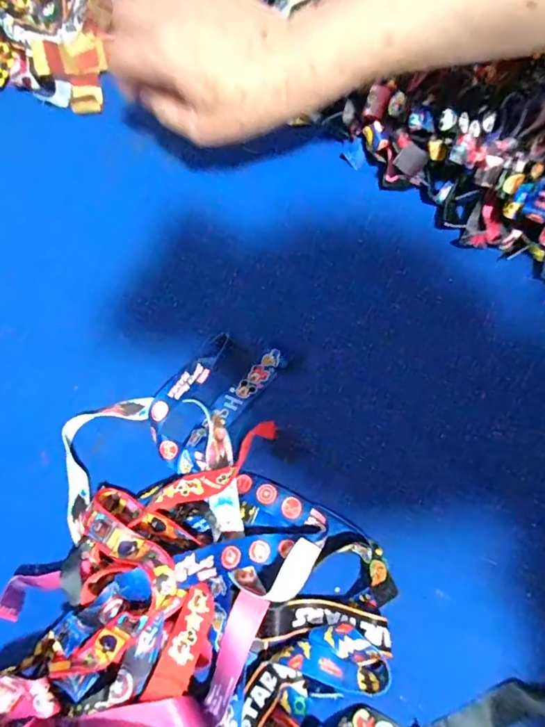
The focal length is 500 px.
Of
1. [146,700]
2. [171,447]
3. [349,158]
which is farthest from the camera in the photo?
[349,158]

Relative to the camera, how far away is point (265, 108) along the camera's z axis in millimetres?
321

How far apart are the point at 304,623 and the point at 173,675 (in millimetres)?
87

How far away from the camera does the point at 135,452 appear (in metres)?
0.447

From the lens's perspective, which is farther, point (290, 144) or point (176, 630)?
point (290, 144)

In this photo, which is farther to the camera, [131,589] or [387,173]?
[387,173]

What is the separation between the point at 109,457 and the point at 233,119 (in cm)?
29.0

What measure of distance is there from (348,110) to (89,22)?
244mm

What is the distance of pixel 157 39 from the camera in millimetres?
312

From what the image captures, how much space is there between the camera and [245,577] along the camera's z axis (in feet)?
1.105

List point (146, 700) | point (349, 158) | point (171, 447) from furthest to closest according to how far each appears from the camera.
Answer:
point (349, 158), point (171, 447), point (146, 700)

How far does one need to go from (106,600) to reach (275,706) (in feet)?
0.407

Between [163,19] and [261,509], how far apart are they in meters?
0.323

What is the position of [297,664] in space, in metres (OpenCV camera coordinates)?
(0.015, 0.189, 0.314)

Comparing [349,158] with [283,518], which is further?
[349,158]

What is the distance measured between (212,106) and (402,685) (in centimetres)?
39.2

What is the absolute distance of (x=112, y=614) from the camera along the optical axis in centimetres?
31.1

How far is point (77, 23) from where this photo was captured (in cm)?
44.3

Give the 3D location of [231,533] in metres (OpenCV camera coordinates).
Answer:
(-0.028, 0.118, 0.347)

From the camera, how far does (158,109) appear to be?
0.363m

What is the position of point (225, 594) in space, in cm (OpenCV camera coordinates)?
(-3.1, 15.3, 33.2)

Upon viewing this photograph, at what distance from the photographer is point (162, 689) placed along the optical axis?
0.974ft

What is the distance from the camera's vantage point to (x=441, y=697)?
0.318 metres
